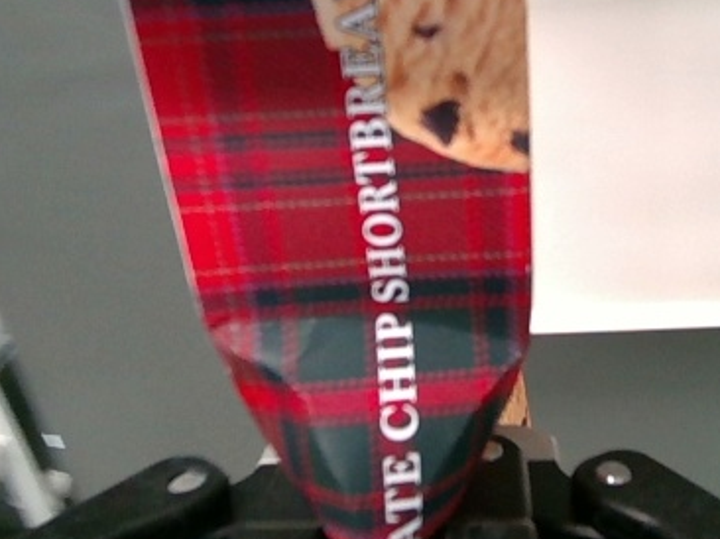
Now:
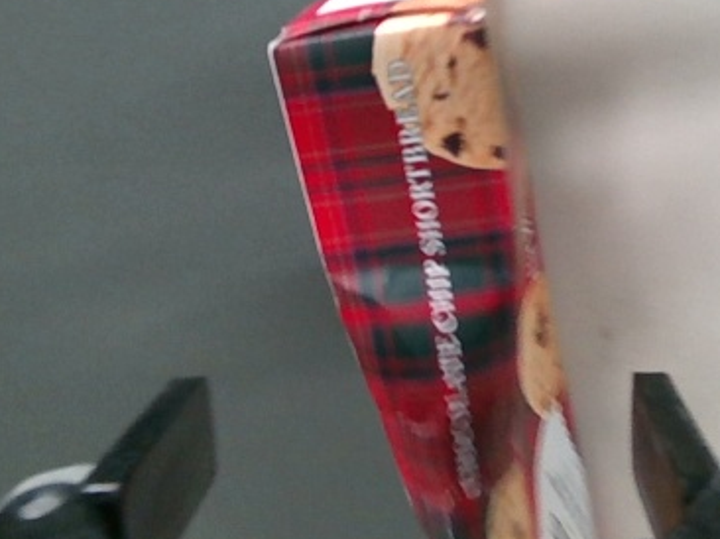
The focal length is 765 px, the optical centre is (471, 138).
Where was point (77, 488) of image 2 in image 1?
on the gripper
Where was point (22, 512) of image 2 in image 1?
on the gripper
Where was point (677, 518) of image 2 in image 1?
on the gripper
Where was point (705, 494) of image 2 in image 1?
on the gripper
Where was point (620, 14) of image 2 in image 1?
out of view
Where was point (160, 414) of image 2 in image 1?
on the gripper
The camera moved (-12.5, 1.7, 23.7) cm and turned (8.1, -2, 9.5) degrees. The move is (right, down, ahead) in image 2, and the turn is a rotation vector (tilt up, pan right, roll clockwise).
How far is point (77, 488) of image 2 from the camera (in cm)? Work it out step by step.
Match in image 1: it moves with the camera, so can't triangulate
Depth ~ 11.2 cm
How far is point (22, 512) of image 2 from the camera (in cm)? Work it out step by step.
Match in image 1: it moves with the camera, so can't triangulate
Depth ~ 10.2 cm
